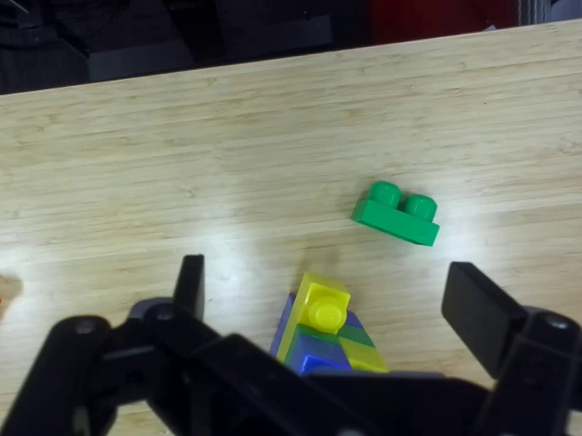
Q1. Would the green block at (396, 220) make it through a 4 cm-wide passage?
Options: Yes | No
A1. No

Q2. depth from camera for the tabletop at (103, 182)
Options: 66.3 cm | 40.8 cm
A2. 40.8 cm

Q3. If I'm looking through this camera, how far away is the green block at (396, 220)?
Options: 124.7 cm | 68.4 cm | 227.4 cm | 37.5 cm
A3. 37.5 cm

